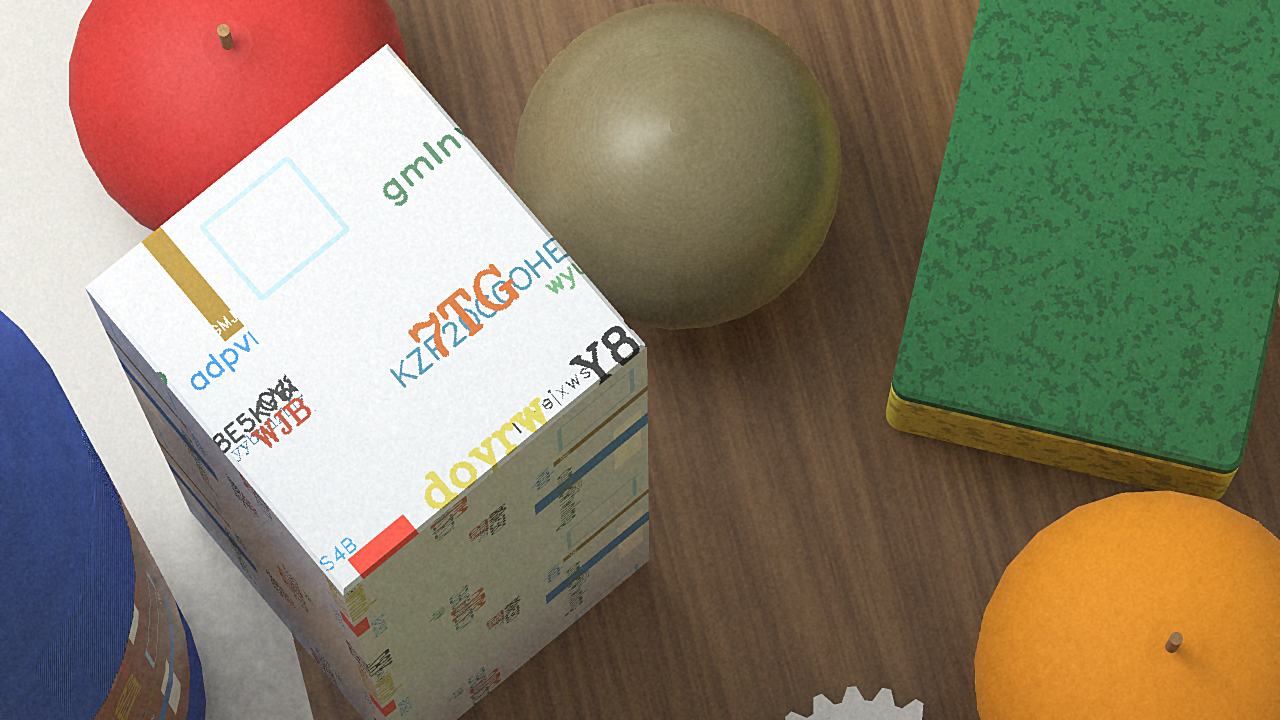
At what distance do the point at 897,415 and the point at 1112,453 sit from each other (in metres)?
0.046

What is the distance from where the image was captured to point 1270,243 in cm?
110.1

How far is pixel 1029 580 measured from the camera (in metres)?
1.072

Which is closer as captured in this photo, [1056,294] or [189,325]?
[189,325]

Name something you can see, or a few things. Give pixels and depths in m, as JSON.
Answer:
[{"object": "ball", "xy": [681, 162], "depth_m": 1.076}]

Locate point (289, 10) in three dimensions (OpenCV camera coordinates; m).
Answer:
(-0.070, -0.070, 1.087)

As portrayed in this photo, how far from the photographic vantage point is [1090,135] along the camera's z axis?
1.106 m

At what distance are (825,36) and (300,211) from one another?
9.84 inches

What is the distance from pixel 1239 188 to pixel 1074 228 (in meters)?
0.035

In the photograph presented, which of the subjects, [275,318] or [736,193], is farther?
[736,193]

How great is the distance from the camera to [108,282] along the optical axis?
0.921m

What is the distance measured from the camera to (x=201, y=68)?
1083mm

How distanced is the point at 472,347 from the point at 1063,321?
213mm

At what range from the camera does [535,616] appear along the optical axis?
1.079 meters

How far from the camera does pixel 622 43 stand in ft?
3.572

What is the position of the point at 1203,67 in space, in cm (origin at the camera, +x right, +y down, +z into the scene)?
(11.5, -5.9, 110.9)

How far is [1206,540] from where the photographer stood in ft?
3.496

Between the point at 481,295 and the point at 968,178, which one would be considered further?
the point at 968,178
